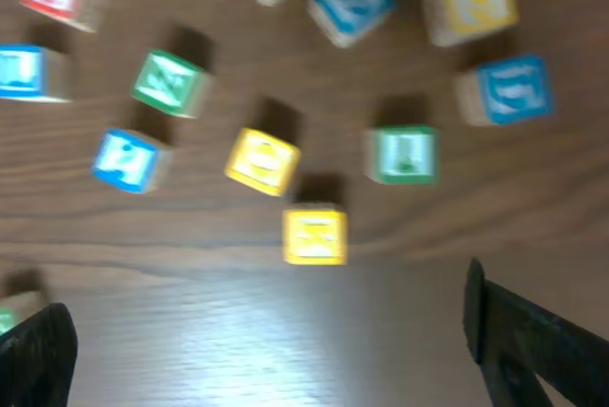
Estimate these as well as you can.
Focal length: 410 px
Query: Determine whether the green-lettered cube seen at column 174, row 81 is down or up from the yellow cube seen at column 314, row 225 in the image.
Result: up
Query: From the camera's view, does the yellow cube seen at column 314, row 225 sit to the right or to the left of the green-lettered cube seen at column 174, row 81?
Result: right
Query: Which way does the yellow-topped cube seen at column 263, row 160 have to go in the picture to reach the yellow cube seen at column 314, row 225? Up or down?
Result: down
